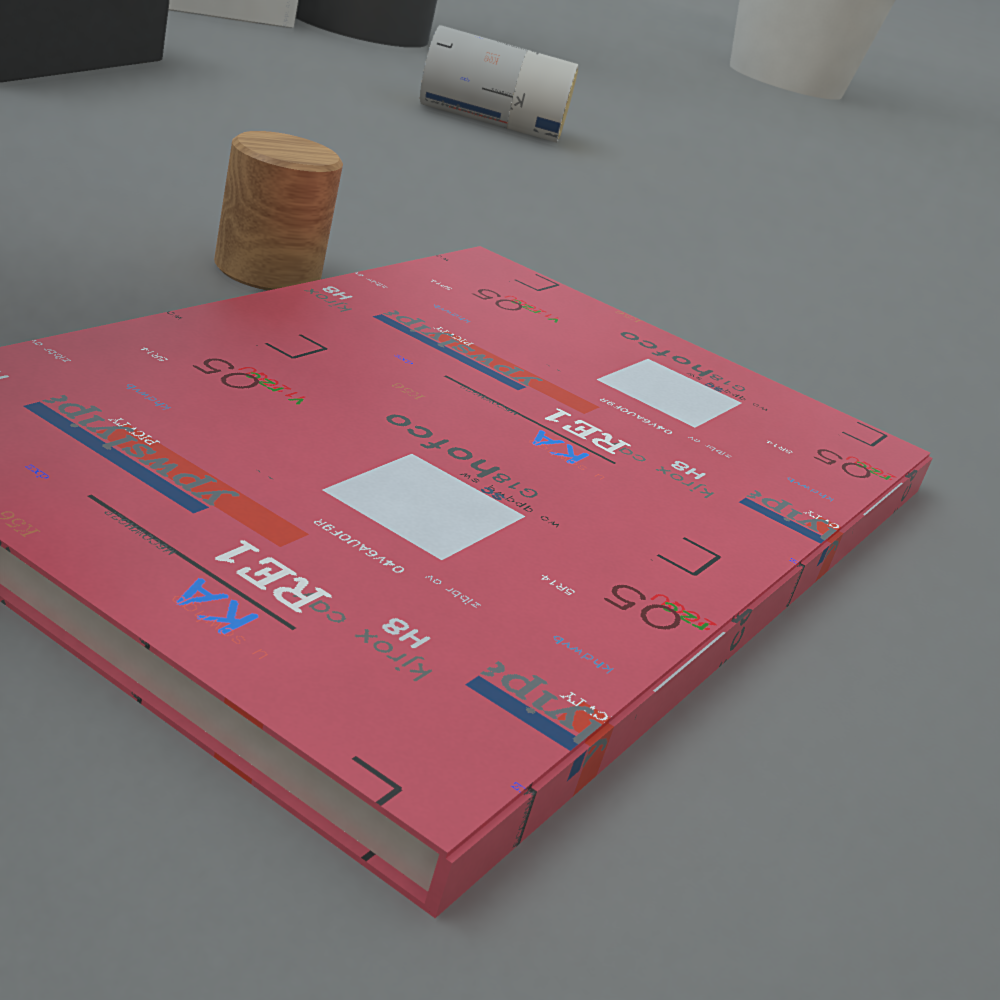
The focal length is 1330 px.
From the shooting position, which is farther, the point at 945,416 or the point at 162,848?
the point at 945,416

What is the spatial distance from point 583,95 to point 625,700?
21.07 inches

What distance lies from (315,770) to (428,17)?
0.579 meters

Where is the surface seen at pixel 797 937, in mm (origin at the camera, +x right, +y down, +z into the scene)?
(40, 59, 180)

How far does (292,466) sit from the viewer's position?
0.238 meters

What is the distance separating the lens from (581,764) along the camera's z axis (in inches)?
7.48

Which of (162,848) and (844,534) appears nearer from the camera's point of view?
(162,848)

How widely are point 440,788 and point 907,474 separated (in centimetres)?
17.7

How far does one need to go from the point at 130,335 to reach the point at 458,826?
0.475ft

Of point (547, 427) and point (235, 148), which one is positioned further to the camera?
point (235, 148)

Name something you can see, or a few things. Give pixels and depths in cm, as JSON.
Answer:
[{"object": "battery", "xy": [497, 83], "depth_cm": 54.7}]

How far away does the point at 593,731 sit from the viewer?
0.627 feet

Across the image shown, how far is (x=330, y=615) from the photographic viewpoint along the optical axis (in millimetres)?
200

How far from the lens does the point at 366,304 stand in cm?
31.7

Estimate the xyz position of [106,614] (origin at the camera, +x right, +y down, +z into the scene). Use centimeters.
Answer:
(-5.6, 1.6, 18.7)

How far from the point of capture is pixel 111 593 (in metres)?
0.192

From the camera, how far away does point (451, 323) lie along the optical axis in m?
0.320

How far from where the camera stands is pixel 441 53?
0.546m
